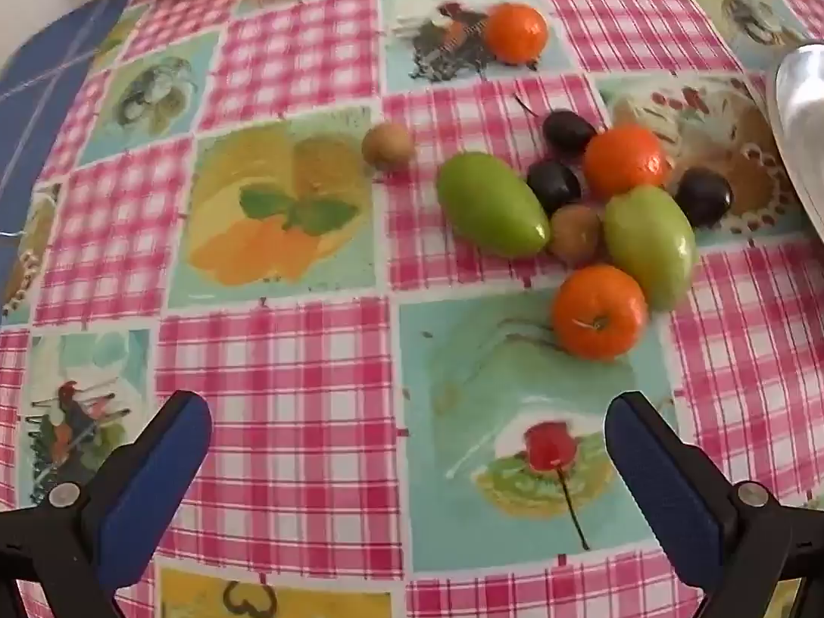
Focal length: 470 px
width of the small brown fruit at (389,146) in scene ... 0.026 metres
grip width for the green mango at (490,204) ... 0.037 metres
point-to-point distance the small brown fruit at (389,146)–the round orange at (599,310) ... 0.123 metres
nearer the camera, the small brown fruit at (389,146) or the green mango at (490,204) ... the green mango
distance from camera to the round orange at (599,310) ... 0.171 metres
